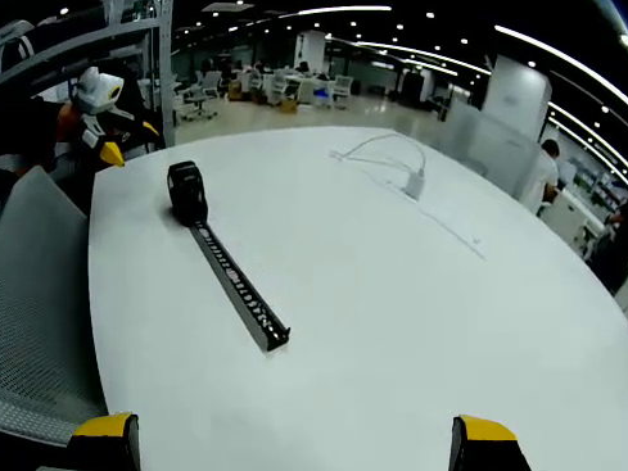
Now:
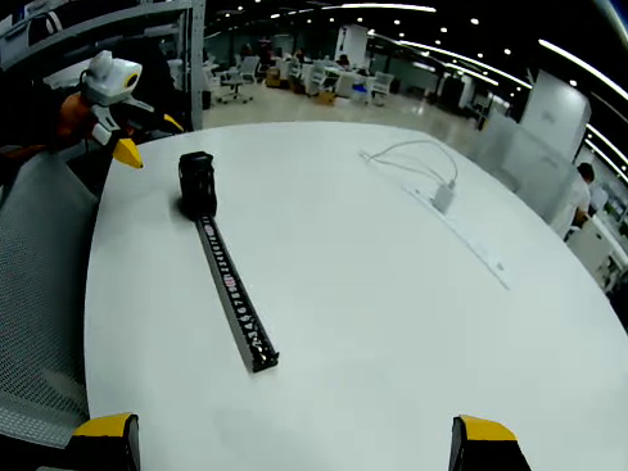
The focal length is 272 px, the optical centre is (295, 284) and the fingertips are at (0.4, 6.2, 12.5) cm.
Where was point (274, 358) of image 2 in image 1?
[285, 335]
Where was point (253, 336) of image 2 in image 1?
[262, 319]
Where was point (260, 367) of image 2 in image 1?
[273, 345]
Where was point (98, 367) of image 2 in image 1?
[110, 365]
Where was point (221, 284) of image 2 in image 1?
[224, 277]
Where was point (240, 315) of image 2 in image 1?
[247, 301]
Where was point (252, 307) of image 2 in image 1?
[257, 294]
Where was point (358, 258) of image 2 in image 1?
[345, 245]
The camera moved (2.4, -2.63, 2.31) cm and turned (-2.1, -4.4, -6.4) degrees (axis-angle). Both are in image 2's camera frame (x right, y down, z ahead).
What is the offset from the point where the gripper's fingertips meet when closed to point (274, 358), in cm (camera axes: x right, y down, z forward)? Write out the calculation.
Match in image 1: (285, 335)
Lens distortion: small
Corrected for the turn = (285, 335) rotated by (2.1, 4.4, 6.4) degrees = (301, 324)
Parallax in y = 324 - 358 = -34 px
Pixels from centre = 324 - 284 = 40 px
Depth = (focal length * move down - pixels from centre * move ahead) / parallax = (272 * (-2.63) - 40 * 2.31) / (-34) = (-715.36 - 92.4) / (-34) = -807.76 / (-34) = 23.8 cm
Right of the camera: about -1.8 cm
Down from the camera: about 6.7 cm
From the fingertips = (right, down, depth) - fingertips = (-1.8, 6.7, 23.8) - (0.4, 6.2, 12.5) = (-2.2, 0.5, 11.3) cm
Would the fingertips close on that exact spot? no
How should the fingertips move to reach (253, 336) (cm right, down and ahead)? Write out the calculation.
Match in image 1: (262, 319)
Lens distortion: small
Corrected for the turn = (262, 319) rotated by (2.1, 4.4, 6.4) degrees = (280, 306)
Parallax in y = 306 - 336 = -30 px
Pixels from centre = 306 - 284 = 22 px
Depth = (focal length * move down - pixels from centre * move ahead) / parallax = (272 * (-2.63) - 22 * 2.31) / (-30) = (-715.36 - 50.82) / (-30) = -766.18 / (-30) = 25.5 cm
Right of the camera = (x - centre x) * depth / focal length = (253 - 295) * 25.5 / 272 = -3.9 cm
Down from the camera = (y - centre y) * depth / focal length = (336 - 284) * 25.5 / 272 = 4.9 cm
From the fingertips = (right, down, depth) - fingertips = (-3.9, 4.9, 25.5) - (0.4, 6.2, 12.5) = (-4.3, -1.3, 13.0) cm
Would the fingertips close on that exact spot? no
